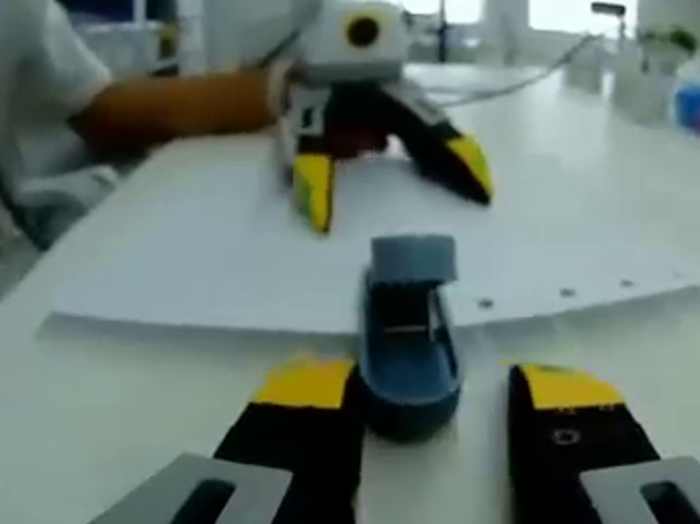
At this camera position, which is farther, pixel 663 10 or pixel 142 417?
pixel 663 10

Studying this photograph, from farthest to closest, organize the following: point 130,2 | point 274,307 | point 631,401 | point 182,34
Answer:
point 182,34
point 130,2
point 274,307
point 631,401

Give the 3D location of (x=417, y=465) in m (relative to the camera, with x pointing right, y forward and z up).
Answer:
(0.015, 0.104, -0.055)

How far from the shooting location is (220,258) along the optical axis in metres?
0.203

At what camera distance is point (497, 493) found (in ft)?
0.303

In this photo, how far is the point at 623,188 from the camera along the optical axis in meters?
0.249

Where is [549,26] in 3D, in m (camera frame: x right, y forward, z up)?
(2.135, 3.717, 2.529)

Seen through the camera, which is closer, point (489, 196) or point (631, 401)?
point (631, 401)

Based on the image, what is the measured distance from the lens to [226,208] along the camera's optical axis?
0.253 meters

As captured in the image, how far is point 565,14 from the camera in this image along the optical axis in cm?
363.6

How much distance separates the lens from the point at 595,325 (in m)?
0.141

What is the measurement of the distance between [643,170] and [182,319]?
33.8 cm

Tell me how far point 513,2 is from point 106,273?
15.708 feet

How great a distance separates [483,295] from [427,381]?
7.0 cm

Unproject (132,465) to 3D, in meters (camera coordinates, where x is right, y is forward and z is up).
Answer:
(-0.065, 0.102, -0.062)

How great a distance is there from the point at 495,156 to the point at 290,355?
0.837ft

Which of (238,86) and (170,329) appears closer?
(170,329)

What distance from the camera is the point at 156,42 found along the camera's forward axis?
216.0 cm

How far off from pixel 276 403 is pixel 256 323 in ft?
0.220

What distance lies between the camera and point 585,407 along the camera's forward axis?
8.0 cm

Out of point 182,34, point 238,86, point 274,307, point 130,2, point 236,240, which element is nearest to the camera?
point 274,307

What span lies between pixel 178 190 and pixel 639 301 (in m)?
0.286

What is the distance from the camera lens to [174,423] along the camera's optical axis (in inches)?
4.63
